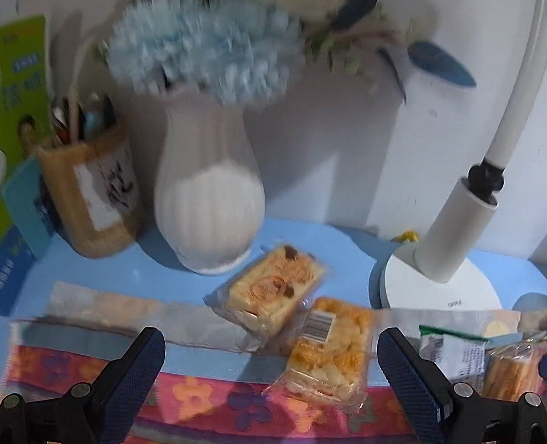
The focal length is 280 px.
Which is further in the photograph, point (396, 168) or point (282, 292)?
point (396, 168)

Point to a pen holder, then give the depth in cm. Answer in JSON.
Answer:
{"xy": [93, 201], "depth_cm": 20.3}

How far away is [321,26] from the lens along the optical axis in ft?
0.400

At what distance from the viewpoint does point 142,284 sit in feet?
0.738

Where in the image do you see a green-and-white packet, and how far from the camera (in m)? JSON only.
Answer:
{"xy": [454, 348], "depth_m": 0.147}

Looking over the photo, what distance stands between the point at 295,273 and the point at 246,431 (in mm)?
120

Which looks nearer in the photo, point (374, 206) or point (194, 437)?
point (194, 437)

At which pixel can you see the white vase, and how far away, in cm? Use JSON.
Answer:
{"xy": [209, 205], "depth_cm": 18.5}

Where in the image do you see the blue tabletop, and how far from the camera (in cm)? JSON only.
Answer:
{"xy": [157, 264], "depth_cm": 24.5}

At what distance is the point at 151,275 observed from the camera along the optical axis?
235 mm

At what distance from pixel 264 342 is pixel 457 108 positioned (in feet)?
0.873

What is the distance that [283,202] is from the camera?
0.295m

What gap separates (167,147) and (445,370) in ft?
0.800

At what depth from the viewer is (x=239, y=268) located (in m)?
0.249

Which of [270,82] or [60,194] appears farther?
[60,194]

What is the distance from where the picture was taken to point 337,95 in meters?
0.219

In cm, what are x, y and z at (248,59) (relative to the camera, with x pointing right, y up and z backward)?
(-1.1, 7.5, -11.2)

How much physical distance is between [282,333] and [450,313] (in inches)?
6.23

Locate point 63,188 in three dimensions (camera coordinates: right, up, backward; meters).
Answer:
(-0.173, 0.033, -0.184)

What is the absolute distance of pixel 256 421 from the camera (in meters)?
0.138

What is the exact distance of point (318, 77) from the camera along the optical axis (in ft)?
0.691
